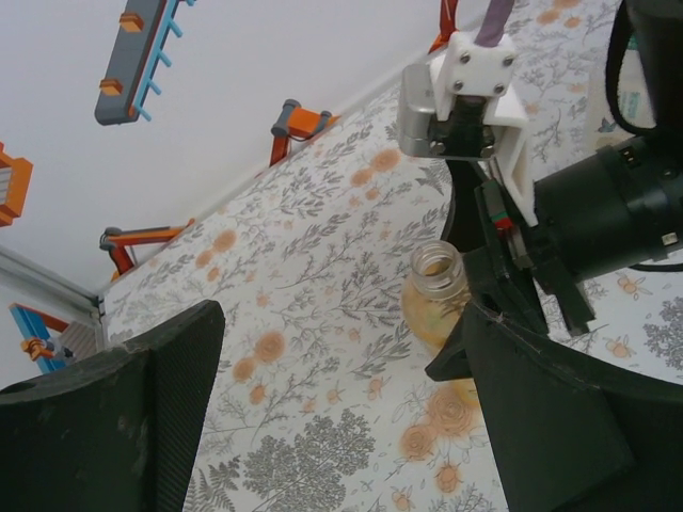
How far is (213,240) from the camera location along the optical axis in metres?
0.641

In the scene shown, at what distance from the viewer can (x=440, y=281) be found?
9.58 inches

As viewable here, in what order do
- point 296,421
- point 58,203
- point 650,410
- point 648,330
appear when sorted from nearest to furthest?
point 650,410 < point 648,330 < point 296,421 < point 58,203

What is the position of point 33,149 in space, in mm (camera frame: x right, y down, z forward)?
(-398, -140, 541)

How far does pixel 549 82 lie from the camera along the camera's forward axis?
1.757ft

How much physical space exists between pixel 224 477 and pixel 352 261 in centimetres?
27.7

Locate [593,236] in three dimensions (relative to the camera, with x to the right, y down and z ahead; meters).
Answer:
(0.115, -0.009, 0.186)

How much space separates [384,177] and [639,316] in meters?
0.327

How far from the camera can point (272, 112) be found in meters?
0.650

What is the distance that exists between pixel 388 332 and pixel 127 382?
1.249 feet

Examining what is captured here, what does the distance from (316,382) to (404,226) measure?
0.211 meters

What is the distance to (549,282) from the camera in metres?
0.193

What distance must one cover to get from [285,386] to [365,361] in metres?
0.097

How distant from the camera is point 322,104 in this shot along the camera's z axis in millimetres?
679

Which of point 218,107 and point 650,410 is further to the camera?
point 218,107

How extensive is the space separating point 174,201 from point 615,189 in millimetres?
634

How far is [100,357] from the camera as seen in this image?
0.303ft

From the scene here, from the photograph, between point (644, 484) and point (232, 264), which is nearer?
point (644, 484)

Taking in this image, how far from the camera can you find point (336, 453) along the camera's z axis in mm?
406

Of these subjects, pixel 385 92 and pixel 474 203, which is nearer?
pixel 474 203

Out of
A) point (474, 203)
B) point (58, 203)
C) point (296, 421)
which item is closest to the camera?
point (474, 203)

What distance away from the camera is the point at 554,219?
0.192 m

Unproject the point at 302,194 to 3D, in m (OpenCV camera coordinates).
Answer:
(-0.051, -0.091, 0.612)
